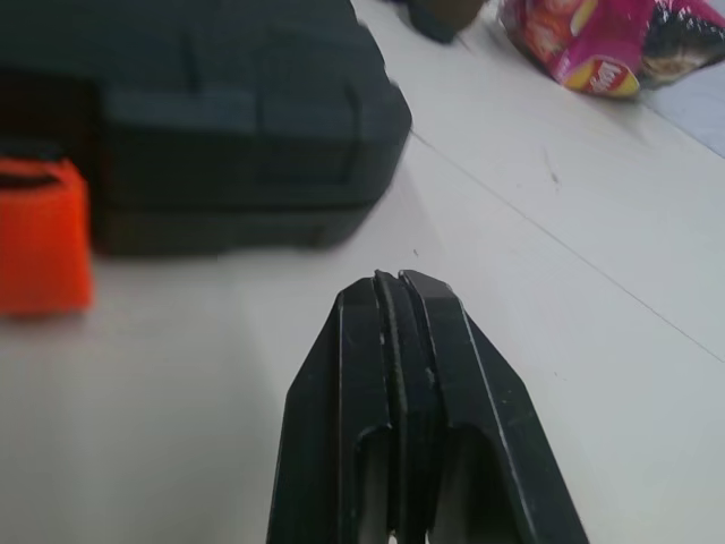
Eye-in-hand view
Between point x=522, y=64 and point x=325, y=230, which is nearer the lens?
Point x=325, y=230
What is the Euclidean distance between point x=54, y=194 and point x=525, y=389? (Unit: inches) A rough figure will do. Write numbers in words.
Four inches
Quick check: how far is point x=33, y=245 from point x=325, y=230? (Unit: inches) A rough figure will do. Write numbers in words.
Four inches
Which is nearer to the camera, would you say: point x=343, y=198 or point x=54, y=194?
Point x=54, y=194
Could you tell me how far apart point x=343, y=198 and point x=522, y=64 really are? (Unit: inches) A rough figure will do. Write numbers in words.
Fifteen inches
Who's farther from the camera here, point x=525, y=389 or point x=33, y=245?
Point x=33, y=245
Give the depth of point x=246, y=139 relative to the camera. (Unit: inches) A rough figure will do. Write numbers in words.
Five inches
